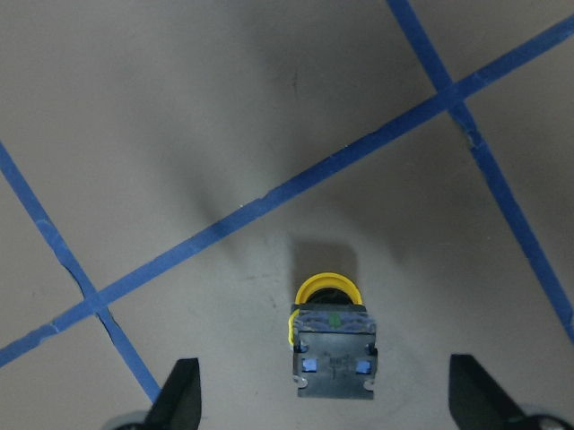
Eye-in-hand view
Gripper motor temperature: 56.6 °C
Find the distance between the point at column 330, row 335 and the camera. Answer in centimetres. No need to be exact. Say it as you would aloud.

Eighteen centimetres.

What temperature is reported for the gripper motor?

The gripper motor is at 56.6 °C.

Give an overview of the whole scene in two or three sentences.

The camera looks down on a plain grey surface marked with straight blue lines that cross one another. Near the lower middle sits a boxy grey object with blue patches, next to a yellow ring with a dark centre. Dark gripper fingertips show at the bottom of the view, apart from each other and with nothing gripped between them.

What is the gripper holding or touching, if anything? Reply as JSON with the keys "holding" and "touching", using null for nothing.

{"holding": null, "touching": null}

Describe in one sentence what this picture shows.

A wrist-camera view looks down at a grey surface crossed by blue lines, with a boxy grey object with blue patches next to a yellow ring-shaped item.

